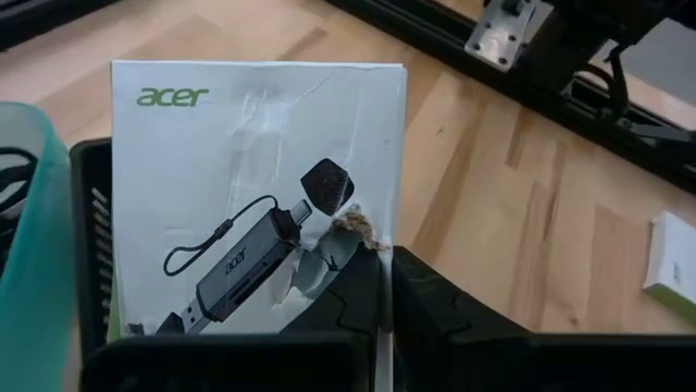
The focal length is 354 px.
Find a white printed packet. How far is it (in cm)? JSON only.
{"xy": [255, 187], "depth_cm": 10.6}
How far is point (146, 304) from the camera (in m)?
0.105
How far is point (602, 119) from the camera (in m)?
0.355
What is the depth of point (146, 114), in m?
0.105
